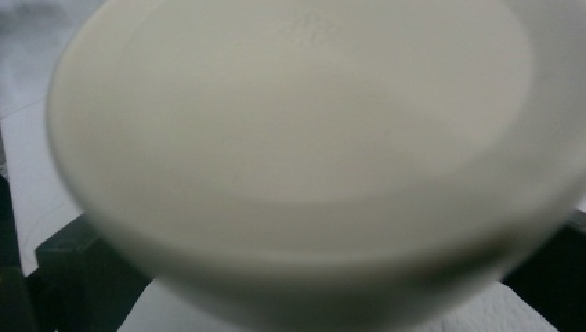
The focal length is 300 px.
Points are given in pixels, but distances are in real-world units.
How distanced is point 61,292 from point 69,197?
14.0 centimetres

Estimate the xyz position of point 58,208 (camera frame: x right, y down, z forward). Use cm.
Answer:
(-13.1, 2.4, 16.7)

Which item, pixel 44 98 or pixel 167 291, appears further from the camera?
pixel 44 98

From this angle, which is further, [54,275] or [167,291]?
[167,291]

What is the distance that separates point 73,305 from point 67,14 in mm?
339

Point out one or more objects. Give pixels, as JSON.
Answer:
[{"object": "bowl", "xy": [297, 139]}]

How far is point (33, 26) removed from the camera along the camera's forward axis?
28.0 centimetres

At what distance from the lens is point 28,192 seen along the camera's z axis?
0.572 ft

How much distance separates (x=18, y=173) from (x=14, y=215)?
0.031m

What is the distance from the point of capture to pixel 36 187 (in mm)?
176

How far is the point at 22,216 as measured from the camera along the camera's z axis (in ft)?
0.544

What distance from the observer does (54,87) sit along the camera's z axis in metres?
0.216

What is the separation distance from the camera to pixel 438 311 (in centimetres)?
11.4

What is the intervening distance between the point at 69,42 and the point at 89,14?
0.162 ft

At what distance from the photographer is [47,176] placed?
180 mm

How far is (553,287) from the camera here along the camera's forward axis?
0.215 feet

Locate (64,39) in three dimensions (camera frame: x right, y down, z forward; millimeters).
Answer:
(-203, -112, 265)
